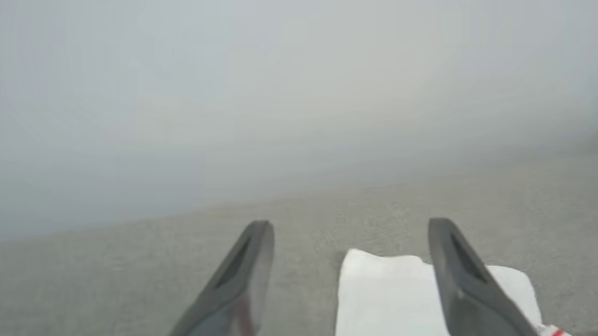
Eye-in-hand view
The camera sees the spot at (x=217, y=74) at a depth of 375 millimetres.
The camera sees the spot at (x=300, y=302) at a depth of 263 millimetres.
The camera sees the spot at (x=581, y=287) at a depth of 278 millimetres.
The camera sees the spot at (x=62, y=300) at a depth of 266 millimetres.
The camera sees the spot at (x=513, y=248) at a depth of 307 millimetres.
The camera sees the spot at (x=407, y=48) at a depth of 374 millimetres.
